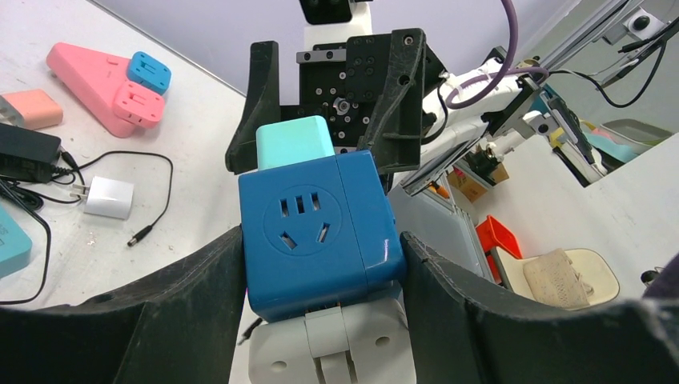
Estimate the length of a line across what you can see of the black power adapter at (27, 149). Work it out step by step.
True size: about 5.2 cm
Opposite edges: (21, 180), (32, 131)
Apparent size = sqrt((32 - 21)^2 + (180 - 131)^2) = 50 px
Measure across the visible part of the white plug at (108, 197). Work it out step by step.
True size: about 6.5 cm
Opposite edges: (75, 192), (132, 201)
Apparent size = sqrt((132 - 75)^2 + (201 - 192)^2) = 58 px
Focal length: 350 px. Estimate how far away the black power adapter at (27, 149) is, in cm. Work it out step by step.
Depth = focal length * true size / apparent size = 350 * 5.2 / 50 = 36.4 cm
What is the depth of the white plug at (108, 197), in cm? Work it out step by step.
Depth = focal length * true size / apparent size = 350 * 6.5 / 58 = 39.2 cm
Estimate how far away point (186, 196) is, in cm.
48.1
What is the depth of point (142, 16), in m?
0.678
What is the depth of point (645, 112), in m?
2.255
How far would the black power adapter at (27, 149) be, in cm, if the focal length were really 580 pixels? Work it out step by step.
Depth = focal length * true size / apparent size = 580 * 5.2 / 50 = 60.3 cm
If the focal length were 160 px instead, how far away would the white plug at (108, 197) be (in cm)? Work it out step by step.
Depth = focal length * true size / apparent size = 160 * 6.5 / 58 = 17.9 cm
